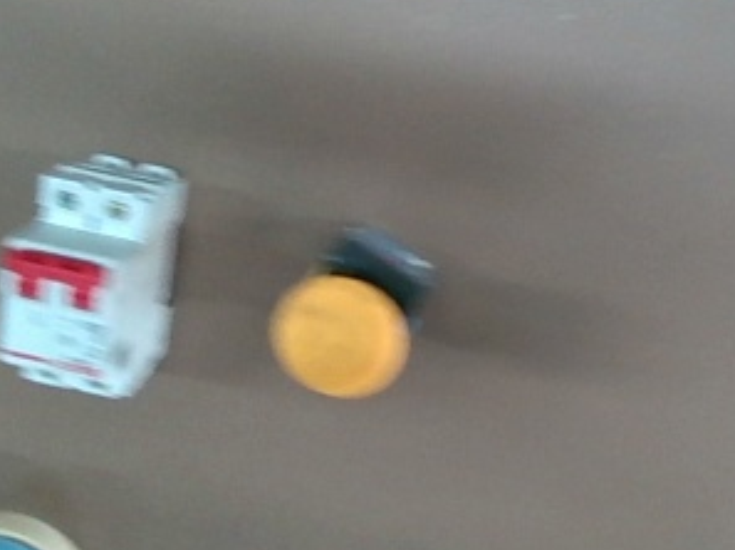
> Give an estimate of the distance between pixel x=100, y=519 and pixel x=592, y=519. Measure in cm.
20.9 cm
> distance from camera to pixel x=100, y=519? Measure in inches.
16.7 in
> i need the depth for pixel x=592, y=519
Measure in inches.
15.7 in
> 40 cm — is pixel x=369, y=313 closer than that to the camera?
Yes
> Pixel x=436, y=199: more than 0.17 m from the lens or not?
Yes
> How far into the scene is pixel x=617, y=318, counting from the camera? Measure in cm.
37.3 cm
